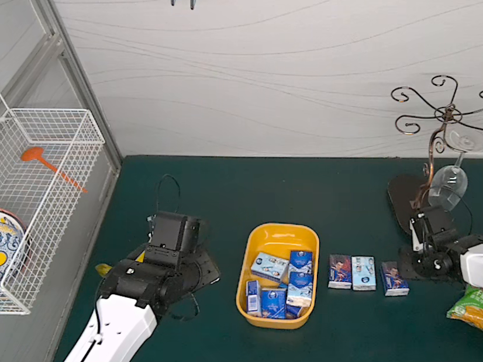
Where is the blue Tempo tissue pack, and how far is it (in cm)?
(272, 302), 90.0 cm
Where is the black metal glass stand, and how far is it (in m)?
(408, 196), 1.115 m
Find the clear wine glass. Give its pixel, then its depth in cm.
(448, 188), 90.7 cm
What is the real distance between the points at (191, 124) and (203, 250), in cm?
55.9
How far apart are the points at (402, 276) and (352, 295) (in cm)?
15.7
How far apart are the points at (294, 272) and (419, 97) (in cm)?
46.8
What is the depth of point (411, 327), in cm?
93.6
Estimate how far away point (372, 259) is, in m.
0.99
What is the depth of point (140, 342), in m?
0.51
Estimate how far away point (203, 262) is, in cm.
71.4
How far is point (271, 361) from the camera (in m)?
0.89
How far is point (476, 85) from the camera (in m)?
1.08
